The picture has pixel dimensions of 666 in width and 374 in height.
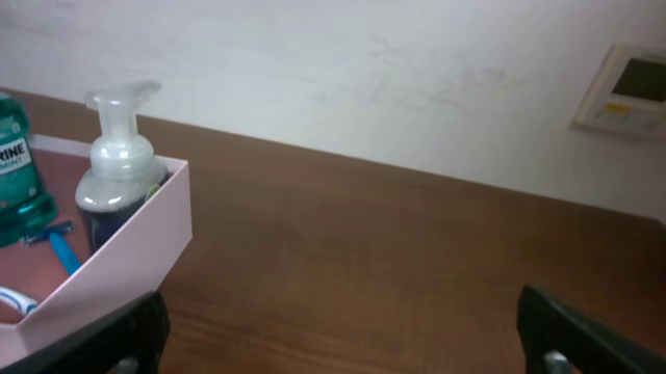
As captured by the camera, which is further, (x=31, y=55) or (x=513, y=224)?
(x=31, y=55)

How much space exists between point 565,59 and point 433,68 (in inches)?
7.87

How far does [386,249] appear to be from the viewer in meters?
0.408

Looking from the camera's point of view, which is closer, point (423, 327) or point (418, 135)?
point (423, 327)

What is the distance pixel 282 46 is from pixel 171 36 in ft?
0.642

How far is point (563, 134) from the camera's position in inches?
22.50

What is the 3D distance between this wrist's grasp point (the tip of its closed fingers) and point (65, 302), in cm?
17.2

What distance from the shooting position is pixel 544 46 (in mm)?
515

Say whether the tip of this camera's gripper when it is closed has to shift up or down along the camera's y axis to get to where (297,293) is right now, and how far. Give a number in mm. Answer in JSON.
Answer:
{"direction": "down", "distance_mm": 69}

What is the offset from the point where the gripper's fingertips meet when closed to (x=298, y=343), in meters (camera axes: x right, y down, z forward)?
(-0.026, 0.096, 0.184)

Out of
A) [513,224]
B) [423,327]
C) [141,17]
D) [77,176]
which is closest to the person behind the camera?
[423,327]

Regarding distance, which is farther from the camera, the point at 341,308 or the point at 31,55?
the point at 31,55

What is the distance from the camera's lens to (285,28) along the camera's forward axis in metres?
0.549

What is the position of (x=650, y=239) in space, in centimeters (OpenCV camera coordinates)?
(52.2, 8.7, 54.4)

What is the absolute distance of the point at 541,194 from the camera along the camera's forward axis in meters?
0.629

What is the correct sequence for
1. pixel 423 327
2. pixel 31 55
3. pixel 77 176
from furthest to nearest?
1. pixel 31 55
2. pixel 77 176
3. pixel 423 327

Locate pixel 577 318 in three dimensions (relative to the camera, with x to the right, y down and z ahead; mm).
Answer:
(54, 29, 73)

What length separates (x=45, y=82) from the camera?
2.110ft

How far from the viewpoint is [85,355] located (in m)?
0.065

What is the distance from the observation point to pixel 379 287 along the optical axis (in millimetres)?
349

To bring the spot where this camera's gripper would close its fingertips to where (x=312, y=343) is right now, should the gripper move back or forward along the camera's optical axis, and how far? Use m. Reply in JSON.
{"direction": "forward", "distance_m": 0.186}

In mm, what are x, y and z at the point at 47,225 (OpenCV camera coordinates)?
(-289, 41, 341)

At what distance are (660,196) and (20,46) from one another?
1.193 metres

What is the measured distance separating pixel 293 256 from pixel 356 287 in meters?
0.076

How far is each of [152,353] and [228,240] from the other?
296 millimetres

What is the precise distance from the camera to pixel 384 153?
62.8 cm

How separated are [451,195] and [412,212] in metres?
0.106
